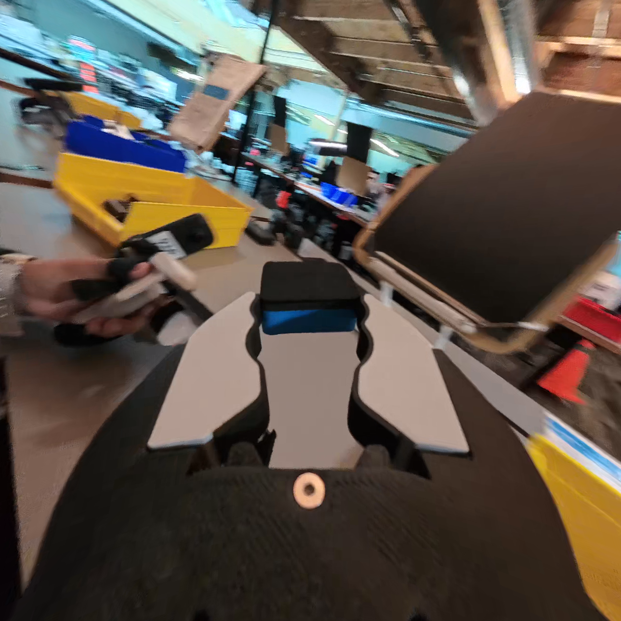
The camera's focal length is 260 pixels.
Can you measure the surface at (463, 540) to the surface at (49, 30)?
About 7.31 m.
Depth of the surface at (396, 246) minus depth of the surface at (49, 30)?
About -3.63 m.
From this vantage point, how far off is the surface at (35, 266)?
About 0.25 m.
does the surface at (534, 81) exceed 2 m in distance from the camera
Yes.
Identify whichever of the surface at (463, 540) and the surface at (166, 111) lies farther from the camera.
The surface at (166, 111).
